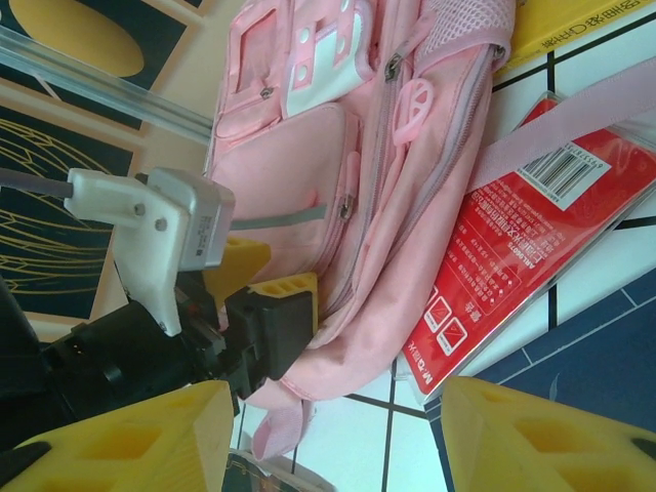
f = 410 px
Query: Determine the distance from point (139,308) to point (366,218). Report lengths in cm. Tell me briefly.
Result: Around 13.5 centimeters, point to point.
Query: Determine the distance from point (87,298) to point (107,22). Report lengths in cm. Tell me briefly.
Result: Around 42.6 centimeters, point to point.
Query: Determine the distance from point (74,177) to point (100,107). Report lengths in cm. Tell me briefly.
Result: Around 65.4 centimeters, point to point.
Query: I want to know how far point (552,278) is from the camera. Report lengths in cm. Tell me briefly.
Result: Roughly 19.5 centimeters from the viewpoint.
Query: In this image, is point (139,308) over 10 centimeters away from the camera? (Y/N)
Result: Y.
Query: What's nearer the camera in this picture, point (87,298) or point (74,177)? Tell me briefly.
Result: Point (74,177), it seems.
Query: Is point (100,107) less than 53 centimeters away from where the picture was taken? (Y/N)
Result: N.
